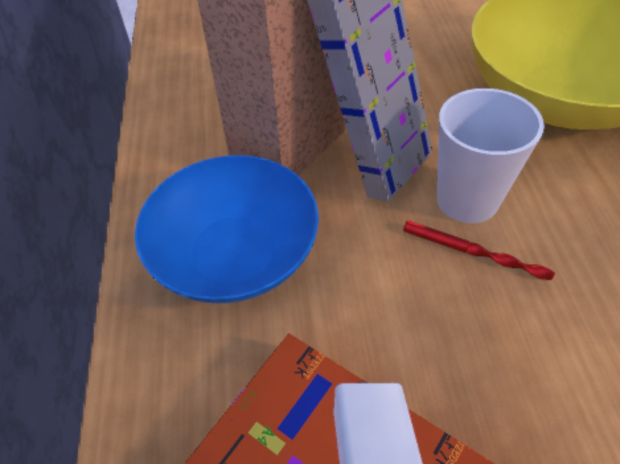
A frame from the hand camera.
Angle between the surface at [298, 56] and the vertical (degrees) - 0 deg
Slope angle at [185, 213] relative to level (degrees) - 38 deg
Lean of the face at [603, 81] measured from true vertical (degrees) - 85 deg
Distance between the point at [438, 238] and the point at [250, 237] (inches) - 5.8 in
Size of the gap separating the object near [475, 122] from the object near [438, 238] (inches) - 0.8 in
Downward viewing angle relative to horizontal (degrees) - 52 deg
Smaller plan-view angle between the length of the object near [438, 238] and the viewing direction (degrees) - 61 deg
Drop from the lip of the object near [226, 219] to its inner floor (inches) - 1.4 in
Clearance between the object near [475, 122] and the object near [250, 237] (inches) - 3.9 in
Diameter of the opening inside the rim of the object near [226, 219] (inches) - 5.3 in
